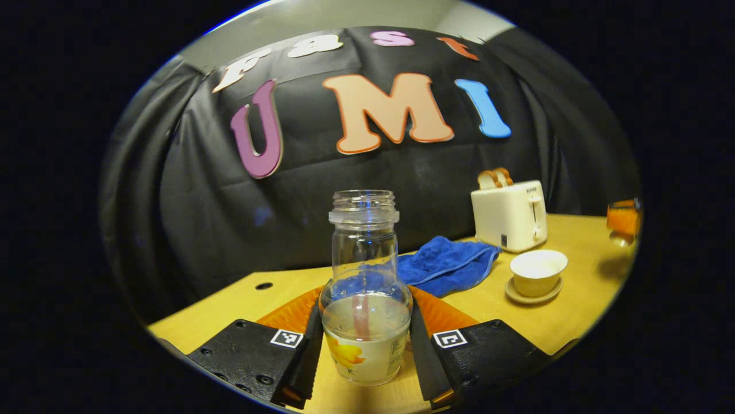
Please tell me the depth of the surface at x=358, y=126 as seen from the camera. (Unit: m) Roughly 0.472 metres.
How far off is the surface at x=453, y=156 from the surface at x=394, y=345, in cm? Roughly 56.5 centimetres.
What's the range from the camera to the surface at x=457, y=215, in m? Roughly 0.519 metres.
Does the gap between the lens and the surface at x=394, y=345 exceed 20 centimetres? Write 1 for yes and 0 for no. 0
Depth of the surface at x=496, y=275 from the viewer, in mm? Roughly 248 millimetres.
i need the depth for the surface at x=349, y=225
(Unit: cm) Roughly 9.2 centimetres.
